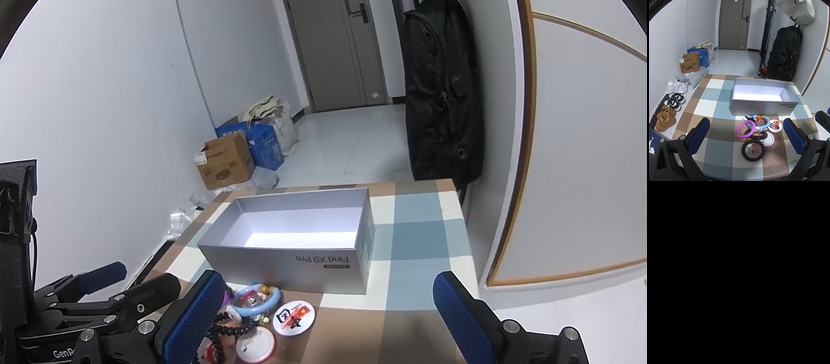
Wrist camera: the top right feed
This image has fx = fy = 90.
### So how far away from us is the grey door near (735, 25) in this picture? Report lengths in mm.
Around 1868 millimeters.

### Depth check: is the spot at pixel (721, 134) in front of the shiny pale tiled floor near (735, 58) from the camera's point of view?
yes

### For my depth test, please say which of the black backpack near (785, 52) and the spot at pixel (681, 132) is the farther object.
I think the black backpack near (785, 52).

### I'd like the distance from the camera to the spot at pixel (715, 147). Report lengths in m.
Roughly 0.157 meters.

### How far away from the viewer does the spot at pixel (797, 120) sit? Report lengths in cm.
21.4 centimeters, roughly.

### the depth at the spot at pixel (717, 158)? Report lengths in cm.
Close to 13.6 centimeters.

